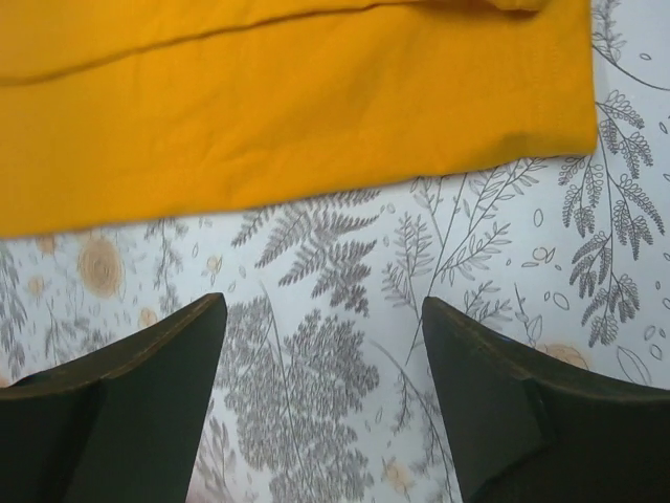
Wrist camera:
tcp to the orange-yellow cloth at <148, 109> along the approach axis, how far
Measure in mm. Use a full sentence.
Projected onto the approach axis, the distance from the fingertips to the orange-yellow cloth at <148, 109> comes to 144 mm.
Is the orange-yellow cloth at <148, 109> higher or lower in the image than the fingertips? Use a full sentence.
The orange-yellow cloth at <148, 109> is higher in the image.
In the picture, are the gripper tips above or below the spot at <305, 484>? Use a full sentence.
In the picture, the gripper tips are above the spot at <305, 484>.
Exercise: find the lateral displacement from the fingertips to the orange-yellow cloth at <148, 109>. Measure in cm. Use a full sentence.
To line the gripper up with the orange-yellow cloth at <148, 109>, it needs to move 10.8 cm to the left.
